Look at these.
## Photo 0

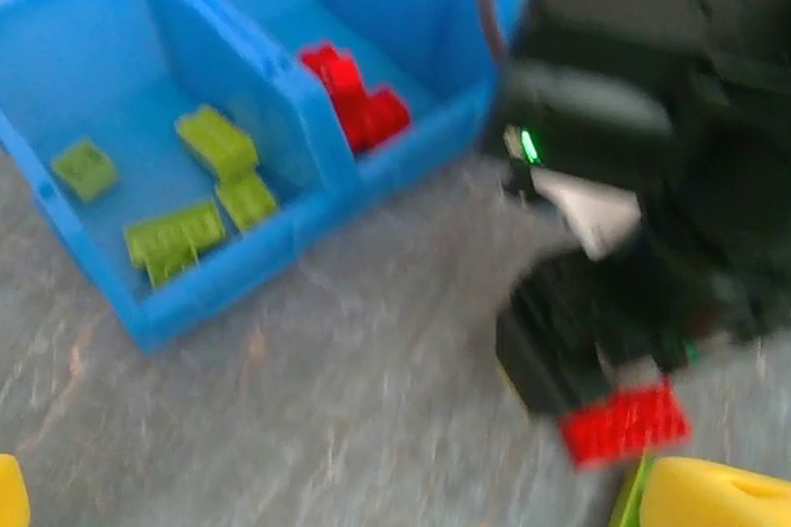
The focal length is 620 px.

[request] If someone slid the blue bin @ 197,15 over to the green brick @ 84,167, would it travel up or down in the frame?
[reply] Down.
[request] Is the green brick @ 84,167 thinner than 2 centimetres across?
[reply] No.
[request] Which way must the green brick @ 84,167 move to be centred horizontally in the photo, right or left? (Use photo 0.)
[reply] Right.
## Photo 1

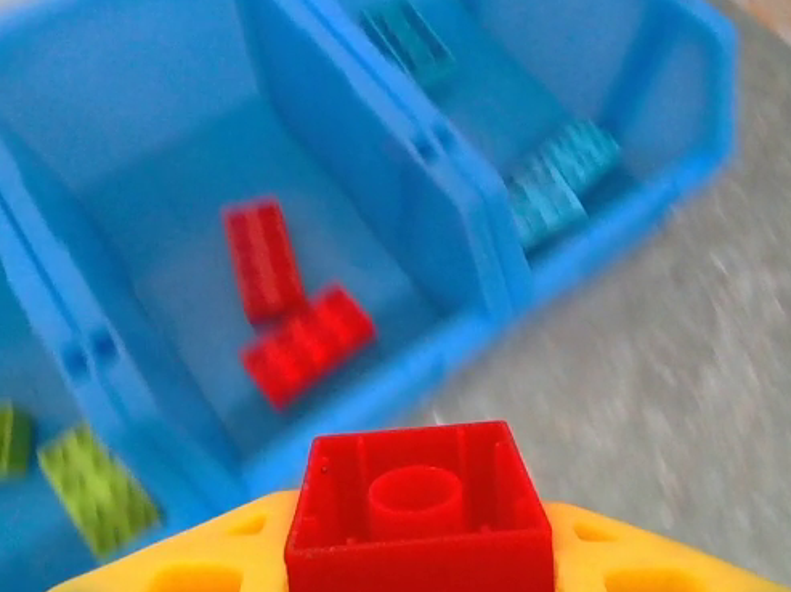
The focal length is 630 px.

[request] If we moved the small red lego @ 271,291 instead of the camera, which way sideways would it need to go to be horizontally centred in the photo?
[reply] Right.
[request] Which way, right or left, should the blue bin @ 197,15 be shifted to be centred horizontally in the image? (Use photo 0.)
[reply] Right.
